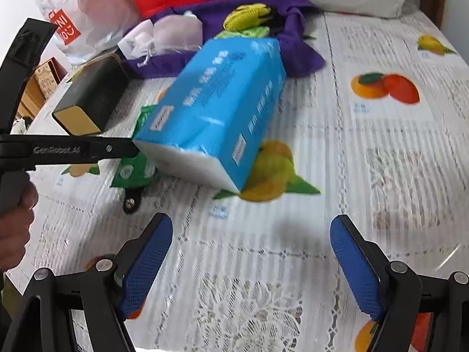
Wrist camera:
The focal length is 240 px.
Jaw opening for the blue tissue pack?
9.7 centimetres.
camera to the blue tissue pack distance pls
17.1 centimetres.
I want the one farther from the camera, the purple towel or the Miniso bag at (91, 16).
The Miniso bag.
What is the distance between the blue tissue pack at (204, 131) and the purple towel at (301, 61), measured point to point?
16.6 centimetres.
